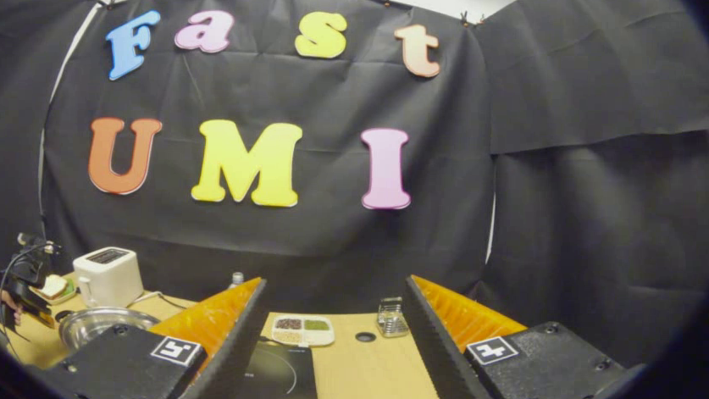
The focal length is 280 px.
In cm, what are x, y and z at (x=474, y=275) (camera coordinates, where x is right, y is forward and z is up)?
(47.3, 95.3, -34.5)

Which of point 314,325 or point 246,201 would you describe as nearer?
point 314,325

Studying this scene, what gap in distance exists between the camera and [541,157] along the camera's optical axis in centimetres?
73.1

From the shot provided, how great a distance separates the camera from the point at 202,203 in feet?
2.64

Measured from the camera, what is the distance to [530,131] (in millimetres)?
773

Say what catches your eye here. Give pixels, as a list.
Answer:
- black induction cooktop (279, 395)

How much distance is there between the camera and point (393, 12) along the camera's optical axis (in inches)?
38.17

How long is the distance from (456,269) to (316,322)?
55.5 cm

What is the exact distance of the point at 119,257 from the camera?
552 mm

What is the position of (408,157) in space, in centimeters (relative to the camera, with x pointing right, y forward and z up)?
(19.0, 92.0, 16.1)

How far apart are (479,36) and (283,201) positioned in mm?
1228

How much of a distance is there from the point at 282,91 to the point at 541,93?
935mm

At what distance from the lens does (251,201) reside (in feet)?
2.78

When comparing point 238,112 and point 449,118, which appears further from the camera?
point 449,118

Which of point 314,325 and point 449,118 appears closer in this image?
point 314,325

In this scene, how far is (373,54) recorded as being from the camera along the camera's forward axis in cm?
93.8

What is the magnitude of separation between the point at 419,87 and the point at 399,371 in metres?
1.05

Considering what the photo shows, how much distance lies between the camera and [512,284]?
0.80 metres
